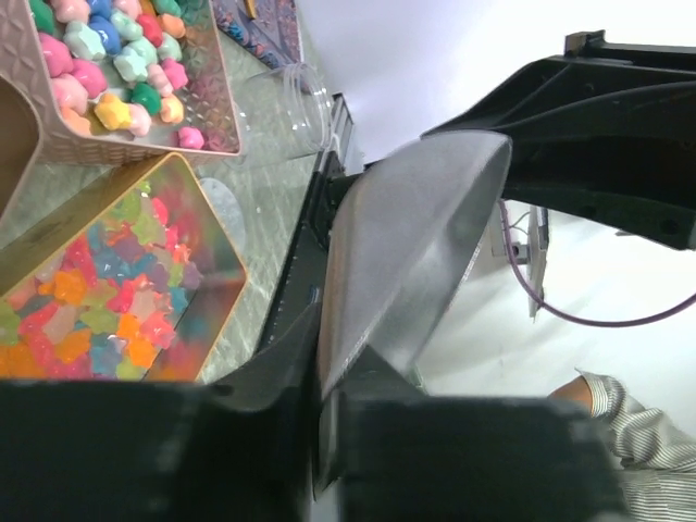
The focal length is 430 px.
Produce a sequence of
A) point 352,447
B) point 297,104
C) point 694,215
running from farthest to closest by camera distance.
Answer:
point 297,104 > point 694,215 > point 352,447

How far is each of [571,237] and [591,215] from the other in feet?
3.550

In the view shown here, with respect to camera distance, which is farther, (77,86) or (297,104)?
(297,104)

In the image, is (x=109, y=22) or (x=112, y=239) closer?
(x=112, y=239)

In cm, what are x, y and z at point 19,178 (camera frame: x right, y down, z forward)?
(-13.4, -3.5, 17.2)

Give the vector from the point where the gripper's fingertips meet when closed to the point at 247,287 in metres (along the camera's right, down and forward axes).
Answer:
(-0.094, 0.006, 0.280)

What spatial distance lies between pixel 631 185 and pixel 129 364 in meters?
0.291

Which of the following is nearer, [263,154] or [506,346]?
[263,154]

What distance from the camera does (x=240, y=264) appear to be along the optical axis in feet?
1.097

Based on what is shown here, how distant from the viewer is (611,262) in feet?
3.911

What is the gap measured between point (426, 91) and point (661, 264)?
2.807 feet

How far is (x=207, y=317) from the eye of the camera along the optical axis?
1.040ft

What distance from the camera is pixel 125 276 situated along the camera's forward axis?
0.880 ft

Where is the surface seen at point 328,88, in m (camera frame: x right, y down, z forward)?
(-0.035, -0.353, 0.855)

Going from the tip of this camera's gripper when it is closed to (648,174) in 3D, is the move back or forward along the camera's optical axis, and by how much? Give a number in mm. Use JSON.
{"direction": "forward", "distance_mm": 38}

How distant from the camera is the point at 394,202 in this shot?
0.120 m

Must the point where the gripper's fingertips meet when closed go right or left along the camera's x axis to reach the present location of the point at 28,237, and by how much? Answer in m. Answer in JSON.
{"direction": "left", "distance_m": 0.158}

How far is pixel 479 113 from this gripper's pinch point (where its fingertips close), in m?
0.134

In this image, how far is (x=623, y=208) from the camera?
0.189m

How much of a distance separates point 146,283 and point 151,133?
4.70 inches

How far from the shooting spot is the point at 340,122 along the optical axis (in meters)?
0.827

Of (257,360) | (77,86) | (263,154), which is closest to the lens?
(257,360)

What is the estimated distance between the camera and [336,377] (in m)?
0.084

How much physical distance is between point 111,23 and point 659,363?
1.742m

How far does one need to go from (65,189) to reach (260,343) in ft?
0.776

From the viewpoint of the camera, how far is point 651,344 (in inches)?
54.14

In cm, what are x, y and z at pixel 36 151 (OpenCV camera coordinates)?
(-13.3, -4.8, 18.0)
